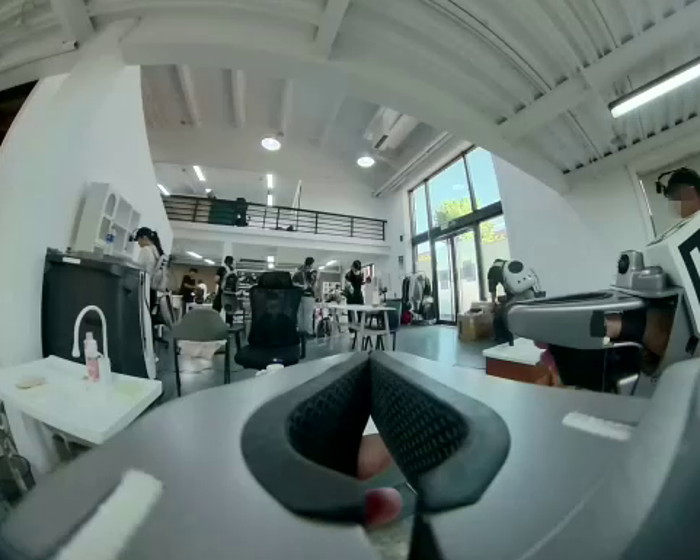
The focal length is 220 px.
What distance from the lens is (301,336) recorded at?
1901mm

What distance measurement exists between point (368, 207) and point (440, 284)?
365.9cm

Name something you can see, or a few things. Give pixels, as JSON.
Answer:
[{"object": "small bottle", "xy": [90, 360]}, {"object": "white table", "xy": [50, 400]}]

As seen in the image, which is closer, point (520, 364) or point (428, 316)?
point (520, 364)

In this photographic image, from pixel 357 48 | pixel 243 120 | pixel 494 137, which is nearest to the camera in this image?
pixel 357 48

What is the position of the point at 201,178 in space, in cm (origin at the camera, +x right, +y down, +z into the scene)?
(-505.5, -320.5, 615.5)

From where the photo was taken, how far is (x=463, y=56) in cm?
92.9

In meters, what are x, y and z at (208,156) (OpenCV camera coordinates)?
(-4.294, -3.487, 5.321)

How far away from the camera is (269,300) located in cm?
204.8

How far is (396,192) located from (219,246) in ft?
19.007

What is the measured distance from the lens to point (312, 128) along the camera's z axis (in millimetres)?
5591

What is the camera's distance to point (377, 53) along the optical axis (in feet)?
3.310

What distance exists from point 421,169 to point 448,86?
4777 mm

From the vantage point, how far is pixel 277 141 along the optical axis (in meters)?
4.788

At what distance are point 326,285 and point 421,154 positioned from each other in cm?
499.3

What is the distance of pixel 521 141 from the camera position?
5.534ft

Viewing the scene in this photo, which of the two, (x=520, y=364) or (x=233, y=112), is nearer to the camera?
(x=520, y=364)

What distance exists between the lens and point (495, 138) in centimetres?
154.9
